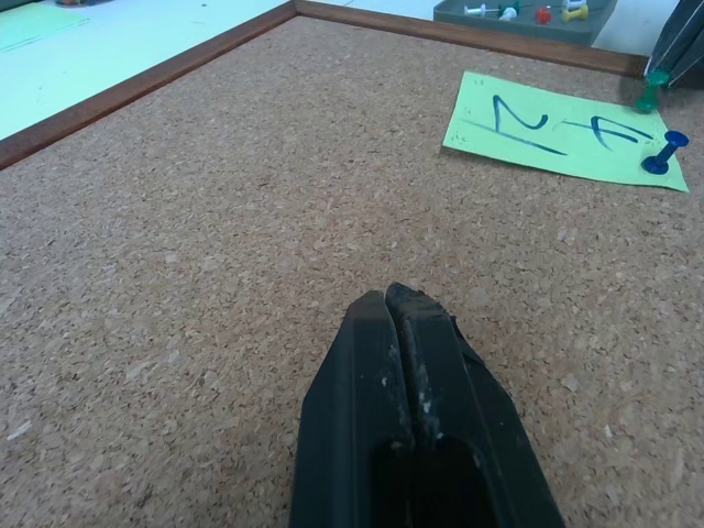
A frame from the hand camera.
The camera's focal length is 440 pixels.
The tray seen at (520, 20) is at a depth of 0.251 meters.
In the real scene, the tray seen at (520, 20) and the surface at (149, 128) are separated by 0.215 meters, point to point.
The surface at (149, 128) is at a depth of 0.177 meters.
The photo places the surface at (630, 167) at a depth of 0.142 meters.
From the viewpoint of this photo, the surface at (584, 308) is 0.106 meters away.
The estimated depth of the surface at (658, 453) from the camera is 0.083 meters.
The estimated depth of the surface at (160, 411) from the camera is 0.094 meters.
